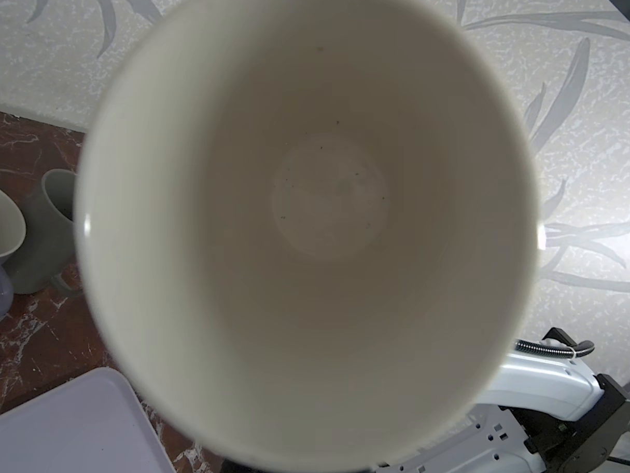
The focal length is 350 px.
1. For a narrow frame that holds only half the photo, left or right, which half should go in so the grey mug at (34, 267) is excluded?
right
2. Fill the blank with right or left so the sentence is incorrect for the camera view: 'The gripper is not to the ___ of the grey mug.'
right
